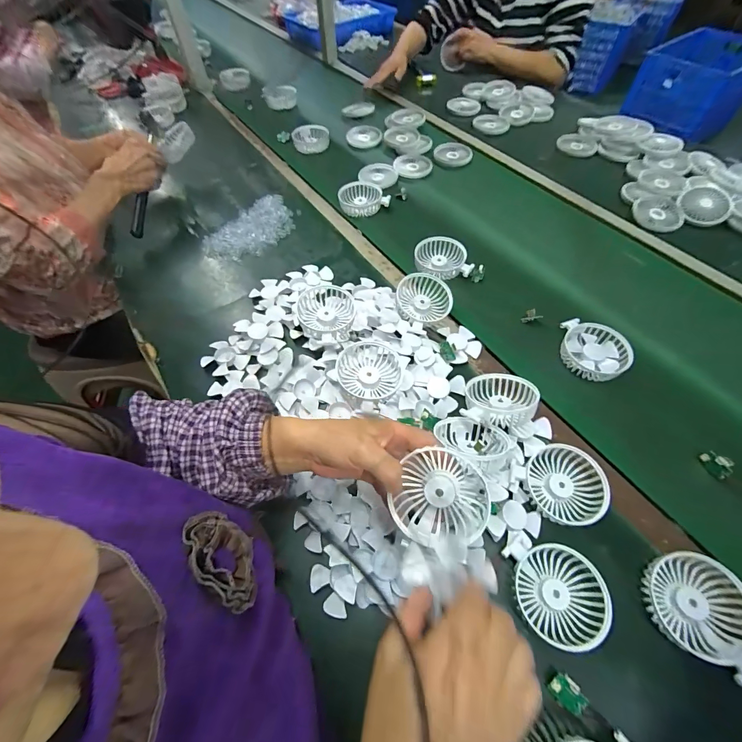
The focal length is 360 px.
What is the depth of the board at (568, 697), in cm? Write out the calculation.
Opposite edges: (549, 678), (585, 710)
Physical size ≈ 4.5 cm
Size in pixels = √((585 − 549)² + (710 − 678)²) = 48 px
Distance from the camera = focal length × physical size / size in pixels = 360 × 4.5 / 48 = 33.8 cm
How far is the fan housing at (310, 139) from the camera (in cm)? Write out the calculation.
Opposite edges: (291, 139), (330, 139)
Physical size ≈ 9.8 cm
Size in pixels = 330 − 291 = 39 px
Distance from the camera = focal length × physical size / size in pixels = 360 × 9.8 / 39 = 90.5 cm
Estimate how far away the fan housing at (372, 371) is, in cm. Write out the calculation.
Opposite edges: (334, 370), (401, 370)
Physical size ≈ 9.3 cm
Size in pixels = 401 − 334 = 67 px
Distance from the camera = focal length × physical size / size in pixels = 360 × 9.3 / 67 = 50.0 cm
